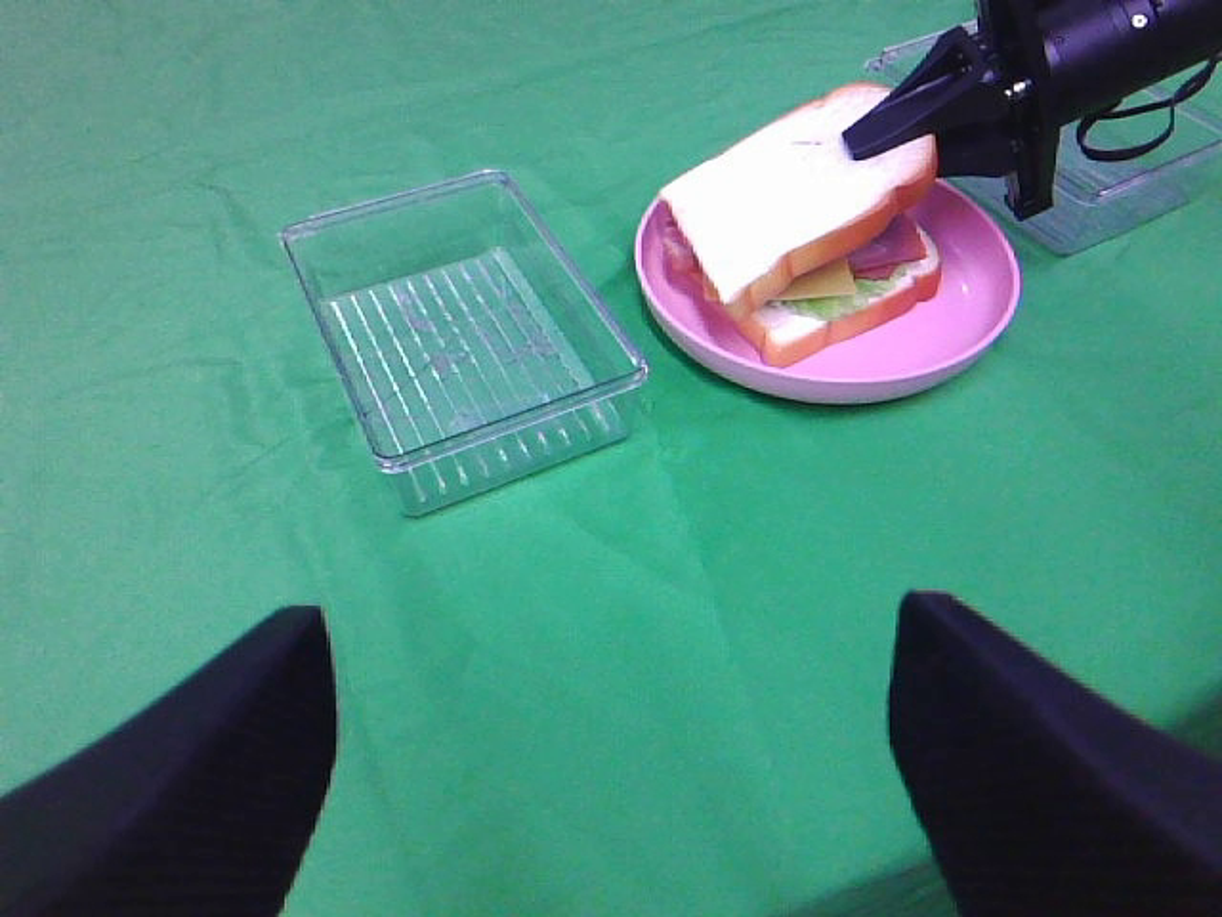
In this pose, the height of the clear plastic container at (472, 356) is 5 centimeters.
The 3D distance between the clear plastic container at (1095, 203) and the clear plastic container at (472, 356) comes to 37 centimeters.
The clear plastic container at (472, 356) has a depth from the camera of 52 centimeters.
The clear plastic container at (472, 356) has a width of 14 centimeters.
